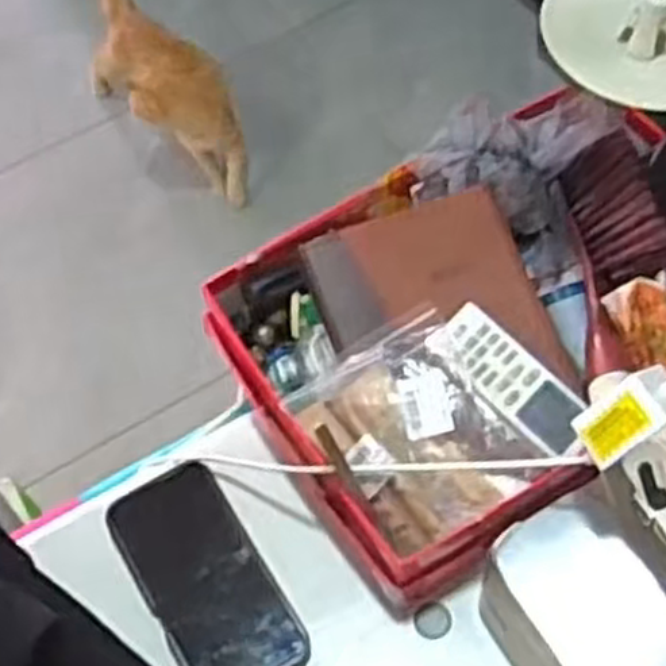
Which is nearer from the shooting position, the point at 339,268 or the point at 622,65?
the point at 622,65

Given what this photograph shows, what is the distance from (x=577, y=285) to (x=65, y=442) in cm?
107.6

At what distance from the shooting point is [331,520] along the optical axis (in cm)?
71.3

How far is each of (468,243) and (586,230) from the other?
0.088 m

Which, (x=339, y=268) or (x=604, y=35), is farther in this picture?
(x=339, y=268)

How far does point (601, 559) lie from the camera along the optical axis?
61.7 centimetres

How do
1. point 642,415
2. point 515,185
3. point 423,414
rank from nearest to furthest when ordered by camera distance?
point 642,415 → point 423,414 → point 515,185

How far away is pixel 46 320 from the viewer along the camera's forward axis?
5.499 ft

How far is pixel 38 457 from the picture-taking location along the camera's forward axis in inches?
64.07

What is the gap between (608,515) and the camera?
0.627m

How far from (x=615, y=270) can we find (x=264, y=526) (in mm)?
297

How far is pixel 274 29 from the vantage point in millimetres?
1826

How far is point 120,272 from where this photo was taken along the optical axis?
1.587m

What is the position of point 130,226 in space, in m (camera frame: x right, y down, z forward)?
(-0.311, -0.164, 1.644)

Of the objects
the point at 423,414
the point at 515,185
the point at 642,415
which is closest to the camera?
the point at 642,415

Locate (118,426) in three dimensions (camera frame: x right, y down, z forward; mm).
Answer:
(-307, 134, 1523)

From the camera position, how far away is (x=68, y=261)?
1.607m

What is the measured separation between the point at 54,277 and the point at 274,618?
1.096 m

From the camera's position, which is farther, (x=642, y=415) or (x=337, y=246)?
(x=337, y=246)

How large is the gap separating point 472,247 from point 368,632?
270 millimetres

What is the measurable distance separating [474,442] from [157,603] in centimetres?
23.7

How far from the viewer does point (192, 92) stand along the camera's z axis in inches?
62.49

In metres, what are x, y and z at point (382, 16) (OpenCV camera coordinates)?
(0.091, -0.562, 1.892)
